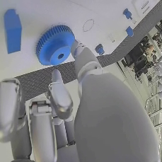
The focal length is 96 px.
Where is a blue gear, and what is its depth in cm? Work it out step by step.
Pixel: (55, 44)
Edges: (48, 65), (61, 25)
Size in the image = sqrt((61 - 48)^2 + (65 - 25)^2) = 42 px
Physical size ≈ 5.2 cm
Depth = focal length * physical size / size in the image = 96 * 5.2 / 42 = 11.9 cm
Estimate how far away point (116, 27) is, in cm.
21.6
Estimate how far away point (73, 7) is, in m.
0.10
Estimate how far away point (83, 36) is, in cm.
16.6
